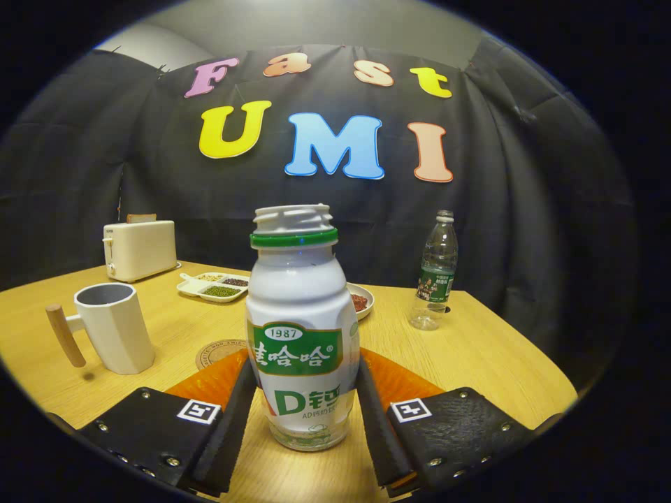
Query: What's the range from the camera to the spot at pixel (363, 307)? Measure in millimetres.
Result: 408 millimeters.
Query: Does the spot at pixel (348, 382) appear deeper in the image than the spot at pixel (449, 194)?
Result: No.
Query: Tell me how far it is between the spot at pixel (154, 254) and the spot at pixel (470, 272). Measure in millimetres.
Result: 1096 millimeters.
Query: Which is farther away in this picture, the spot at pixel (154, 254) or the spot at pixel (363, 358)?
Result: The spot at pixel (154, 254).
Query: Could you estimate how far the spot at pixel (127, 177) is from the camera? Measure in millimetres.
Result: 805 millimeters.
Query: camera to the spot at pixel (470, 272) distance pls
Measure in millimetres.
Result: 776 millimeters.
